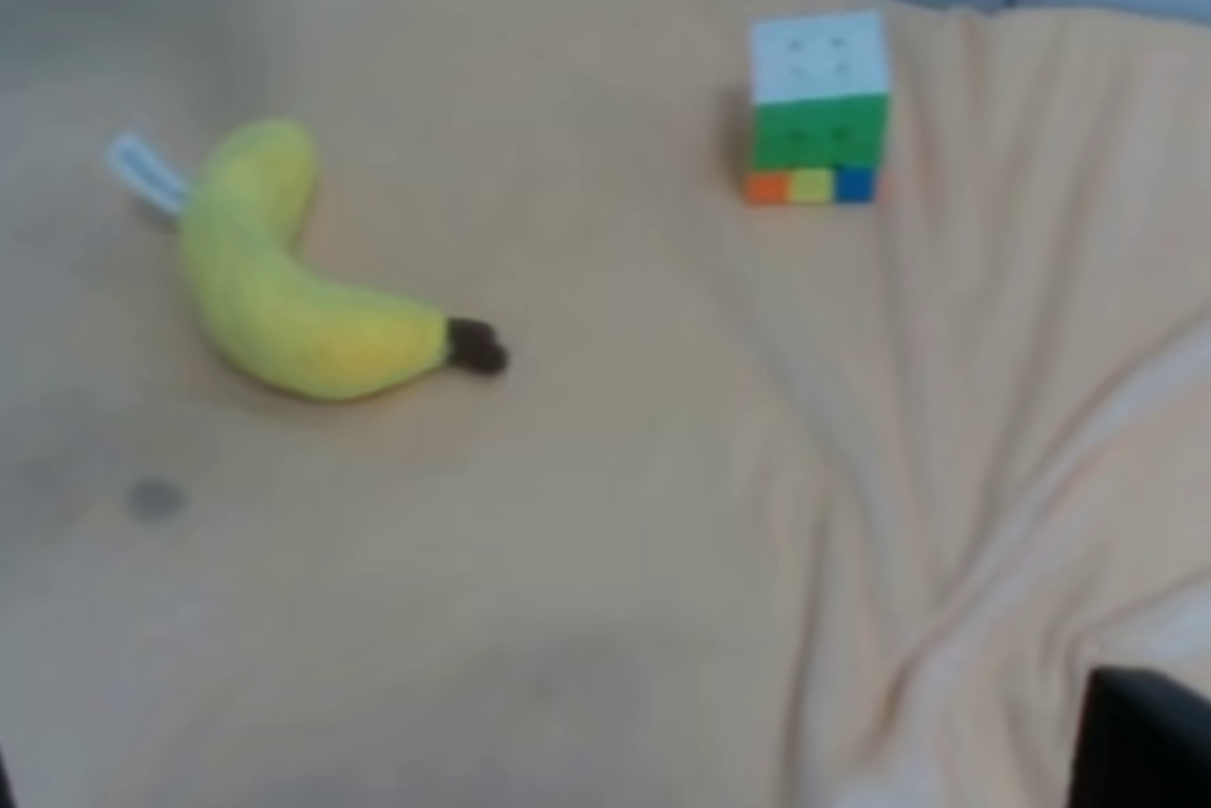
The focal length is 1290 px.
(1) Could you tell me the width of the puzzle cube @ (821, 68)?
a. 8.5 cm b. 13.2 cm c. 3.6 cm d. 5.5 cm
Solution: d
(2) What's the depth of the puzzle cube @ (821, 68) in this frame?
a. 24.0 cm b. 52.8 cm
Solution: b
